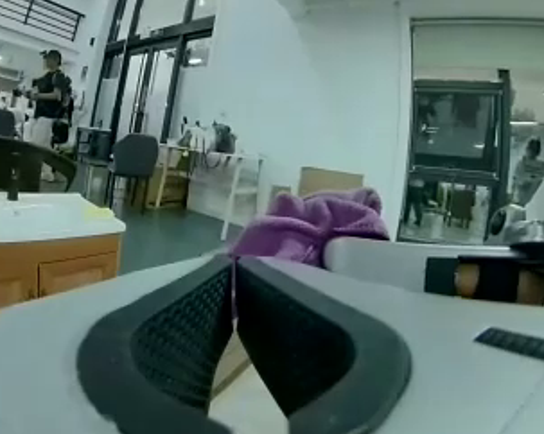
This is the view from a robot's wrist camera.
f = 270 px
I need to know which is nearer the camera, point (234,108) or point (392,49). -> point (392,49)
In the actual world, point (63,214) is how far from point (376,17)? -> 3.02m
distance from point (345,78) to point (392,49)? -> 0.54m
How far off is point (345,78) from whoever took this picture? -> 2.42m
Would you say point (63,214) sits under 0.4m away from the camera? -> no
